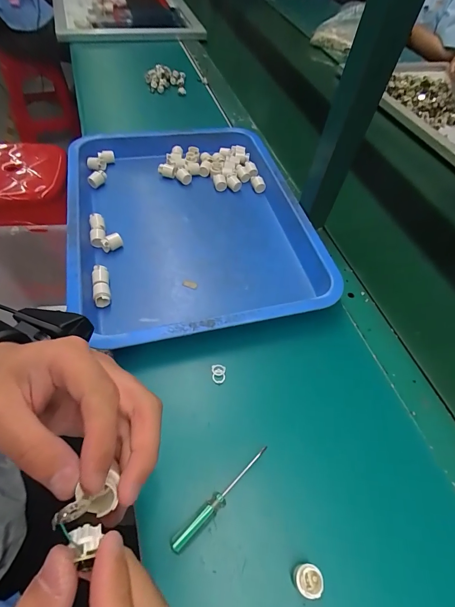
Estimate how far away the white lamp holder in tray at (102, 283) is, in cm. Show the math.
Edges: (99, 264), (102, 308)
Actual size parallel to the image plane: about 5.7 cm
Apparent size = sqrt((102 - 99)^2 + (308 - 264)^2) = 44 px
Focal length: about 330 px
Distance = focal length * actual size / apparent size = 330 * 5.7 / 44 = 42.8 cm
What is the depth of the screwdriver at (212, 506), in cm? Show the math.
Edges: (266, 447), (172, 550)
Actual size parallel to the image plane: about 13.0 cm
Apparent size = sqrt((266 - 172)^2 + (550 - 447)^2) = 139 px
Distance = focal length * actual size / apparent size = 330 * 13.0 / 139 = 30.9 cm
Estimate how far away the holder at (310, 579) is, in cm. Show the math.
Edges: (308, 562), (308, 599)
Actual size parallel to the image plane: about 3.1 cm
Apparent size = 599 - 562 = 37 px
Distance = focal length * actual size / apparent size = 330 * 3.1 / 37 = 27.6 cm
